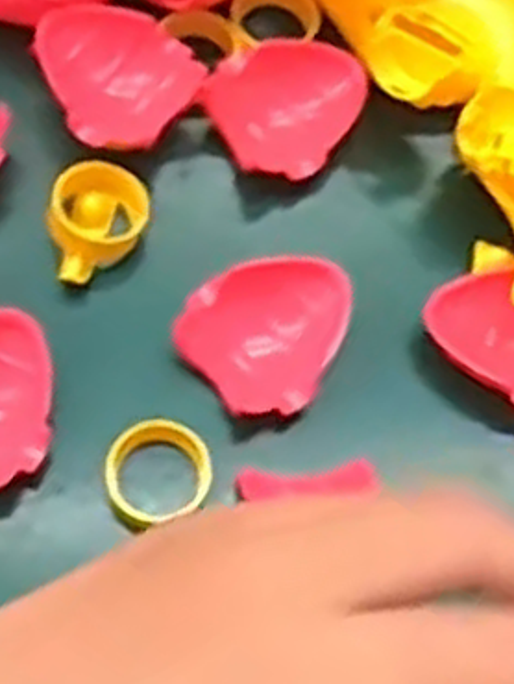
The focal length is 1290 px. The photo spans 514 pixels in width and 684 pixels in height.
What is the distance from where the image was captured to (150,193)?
0.355m

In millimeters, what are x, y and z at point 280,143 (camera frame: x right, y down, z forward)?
(6, -55, 355)

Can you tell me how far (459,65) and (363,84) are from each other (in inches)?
1.29

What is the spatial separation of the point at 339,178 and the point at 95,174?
7.5 centimetres

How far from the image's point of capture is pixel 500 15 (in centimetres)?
36.8

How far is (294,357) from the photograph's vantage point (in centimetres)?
33.3

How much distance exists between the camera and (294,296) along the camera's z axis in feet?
1.105

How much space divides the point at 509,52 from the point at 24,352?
0.532ft

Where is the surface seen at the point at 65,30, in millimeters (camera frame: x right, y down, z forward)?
(-53, -86, 350)

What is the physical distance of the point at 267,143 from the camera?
0.354m

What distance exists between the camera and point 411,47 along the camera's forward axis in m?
0.343

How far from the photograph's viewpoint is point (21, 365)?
0.319m

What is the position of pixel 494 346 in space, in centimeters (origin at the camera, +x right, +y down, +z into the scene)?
(6.2, 0.1, 33.6)

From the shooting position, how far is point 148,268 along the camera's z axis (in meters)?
0.357

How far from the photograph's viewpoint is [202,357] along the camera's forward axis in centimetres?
33.0

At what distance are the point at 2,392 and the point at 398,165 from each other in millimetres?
140

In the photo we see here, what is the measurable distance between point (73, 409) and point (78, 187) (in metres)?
0.061

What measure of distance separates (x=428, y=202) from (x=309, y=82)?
0.170 ft
